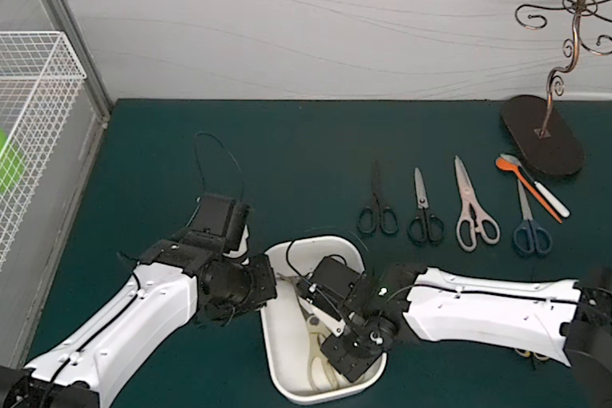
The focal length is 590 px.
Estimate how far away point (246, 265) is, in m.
0.804
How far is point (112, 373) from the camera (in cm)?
48.3
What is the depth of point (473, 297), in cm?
57.8
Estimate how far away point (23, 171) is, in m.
0.677
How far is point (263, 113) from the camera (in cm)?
124.4
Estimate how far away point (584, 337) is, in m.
0.483
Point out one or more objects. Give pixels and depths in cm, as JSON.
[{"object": "large black scissors", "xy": [380, 216], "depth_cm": 106.0}, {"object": "black handled steel scissors", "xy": [427, 227], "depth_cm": 103.8}, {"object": "pink scissors", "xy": [476, 224], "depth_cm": 104.3}, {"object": "blue yellow handled scissors", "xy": [529, 236], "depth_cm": 102.6}, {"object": "orange spoon", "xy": [501, 163], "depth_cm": 113.8}, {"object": "brown metal hook stand", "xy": [543, 131], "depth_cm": 116.0}]
